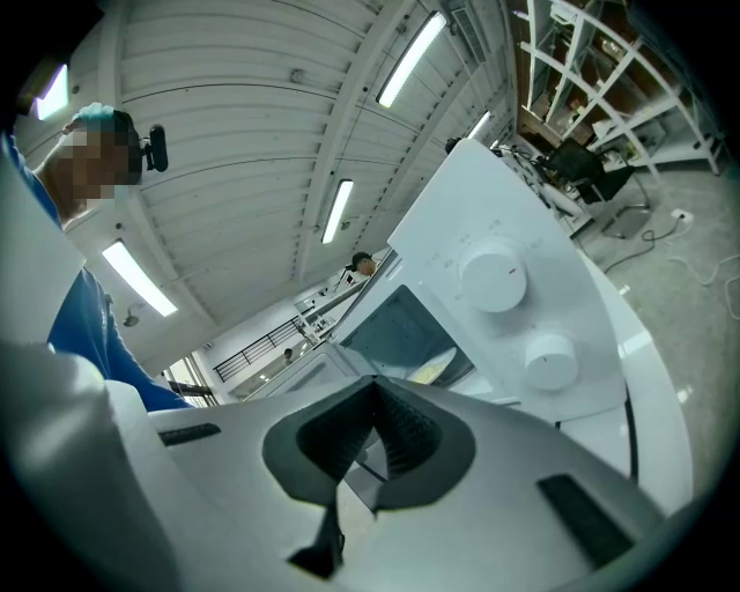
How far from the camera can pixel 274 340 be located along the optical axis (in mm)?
4518

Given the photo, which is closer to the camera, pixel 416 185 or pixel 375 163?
pixel 375 163

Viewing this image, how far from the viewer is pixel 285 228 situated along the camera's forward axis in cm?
235.9

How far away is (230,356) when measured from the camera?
3.79m

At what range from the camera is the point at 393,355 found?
44.8 centimetres

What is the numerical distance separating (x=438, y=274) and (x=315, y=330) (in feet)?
9.80

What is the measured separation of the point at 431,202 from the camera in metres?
0.10

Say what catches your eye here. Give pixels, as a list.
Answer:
- plate (430, 369)

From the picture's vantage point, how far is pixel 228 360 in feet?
12.63

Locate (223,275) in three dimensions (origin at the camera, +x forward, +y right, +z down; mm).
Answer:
(2063, -2145, -221)

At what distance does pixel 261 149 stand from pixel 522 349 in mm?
2152

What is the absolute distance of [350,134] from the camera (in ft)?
5.66

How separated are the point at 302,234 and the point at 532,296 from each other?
301.9 centimetres

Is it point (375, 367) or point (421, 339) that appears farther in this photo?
point (421, 339)

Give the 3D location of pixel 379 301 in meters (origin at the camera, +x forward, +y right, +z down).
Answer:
(0.236, 0.010, 0.014)

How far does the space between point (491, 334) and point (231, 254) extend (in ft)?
9.01

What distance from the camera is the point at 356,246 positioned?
4083 mm

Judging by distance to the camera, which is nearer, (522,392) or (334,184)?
(522,392)
